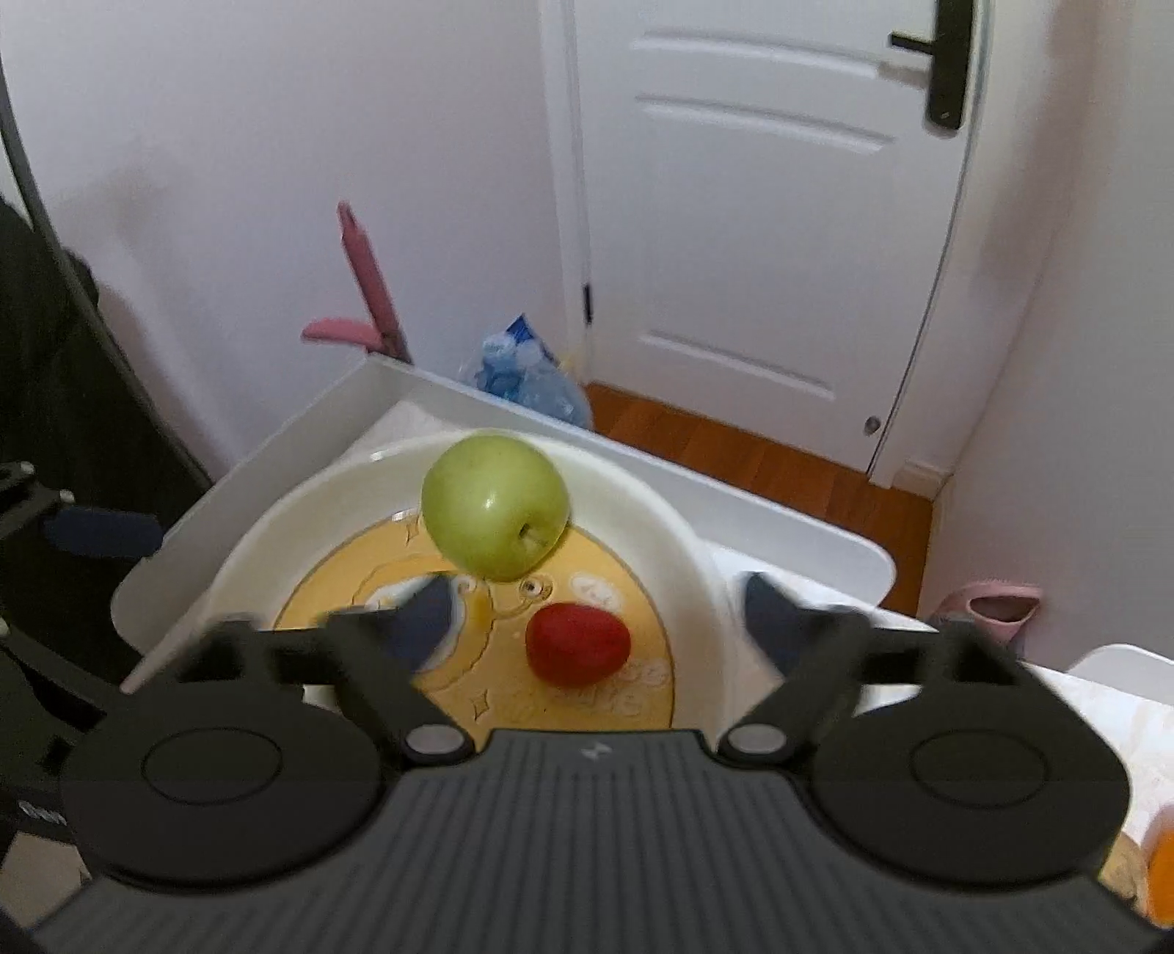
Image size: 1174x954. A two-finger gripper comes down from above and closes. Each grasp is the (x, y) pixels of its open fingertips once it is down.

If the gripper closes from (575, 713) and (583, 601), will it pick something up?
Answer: Yes

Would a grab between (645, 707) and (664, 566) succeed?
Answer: No

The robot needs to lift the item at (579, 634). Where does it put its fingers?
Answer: [[572, 717], [583, 598]]

